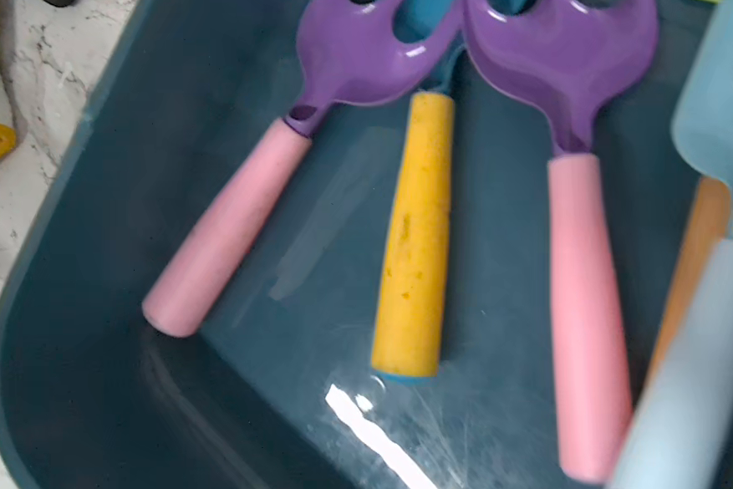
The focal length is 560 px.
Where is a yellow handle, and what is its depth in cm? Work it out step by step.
Pixel: (420, 211)
Edge pixels: (403, 375), (429, 92)
Size in pixels = sqrt((429 - 403)^2 + (375 - 92)^2) = 284 px
Real size ≈ 10.0 cm
Depth = focal length * real size / size in pixels = 560 * 10.0 / 284 = 19.7 cm
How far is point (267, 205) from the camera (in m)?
0.241
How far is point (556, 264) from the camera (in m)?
0.198
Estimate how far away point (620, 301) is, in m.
0.207
